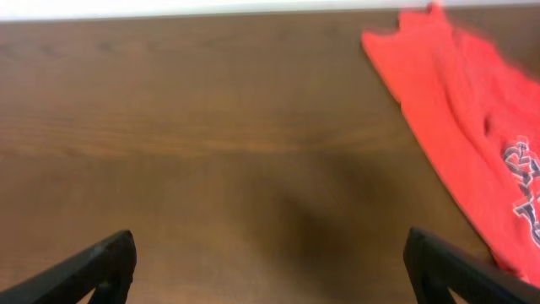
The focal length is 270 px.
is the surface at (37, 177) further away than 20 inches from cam no
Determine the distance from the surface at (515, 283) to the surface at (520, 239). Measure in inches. They're about 11.4 inches apart.
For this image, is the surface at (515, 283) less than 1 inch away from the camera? no
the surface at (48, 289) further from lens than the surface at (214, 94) no
